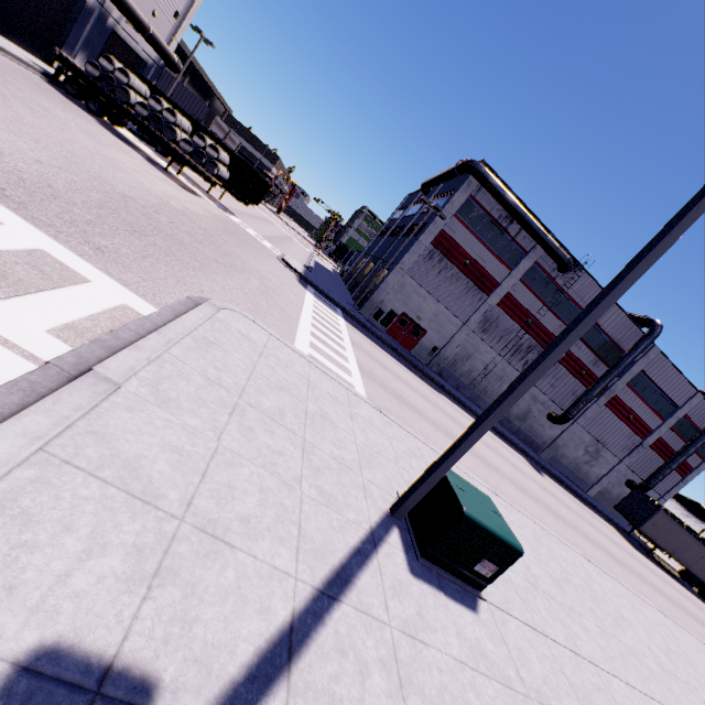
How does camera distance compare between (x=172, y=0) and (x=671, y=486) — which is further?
(x=671, y=486)

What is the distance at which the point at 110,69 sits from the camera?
66.5 feet

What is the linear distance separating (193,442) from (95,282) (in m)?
3.80

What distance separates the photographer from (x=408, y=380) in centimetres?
1972

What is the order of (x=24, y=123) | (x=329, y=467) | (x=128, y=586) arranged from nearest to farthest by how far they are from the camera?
(x=128, y=586) → (x=329, y=467) → (x=24, y=123)

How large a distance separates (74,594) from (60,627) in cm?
19

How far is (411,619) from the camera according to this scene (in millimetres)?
4102

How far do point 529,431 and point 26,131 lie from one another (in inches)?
1549

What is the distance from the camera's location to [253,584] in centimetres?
312

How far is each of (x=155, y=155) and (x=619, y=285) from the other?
94.8 ft

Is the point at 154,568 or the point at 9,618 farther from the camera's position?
the point at 154,568

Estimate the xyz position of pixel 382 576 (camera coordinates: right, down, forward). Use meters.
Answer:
(0.38, 2.78, 4.38)

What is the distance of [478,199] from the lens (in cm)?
2786

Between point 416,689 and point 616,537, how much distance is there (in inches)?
1263

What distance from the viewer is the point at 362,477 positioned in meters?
6.14

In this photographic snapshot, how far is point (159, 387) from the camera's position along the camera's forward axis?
440 cm

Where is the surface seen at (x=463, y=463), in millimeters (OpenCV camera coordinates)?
(4075, 4075, 12977)

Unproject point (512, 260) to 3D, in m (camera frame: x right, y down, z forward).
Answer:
(13.53, -7.76, 29.75)

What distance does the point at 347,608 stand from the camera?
11.8 feet

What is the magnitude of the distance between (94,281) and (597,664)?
11190mm

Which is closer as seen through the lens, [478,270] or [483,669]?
[483,669]

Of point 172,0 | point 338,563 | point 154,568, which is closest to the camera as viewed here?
point 154,568

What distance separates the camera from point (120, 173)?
43.5 ft
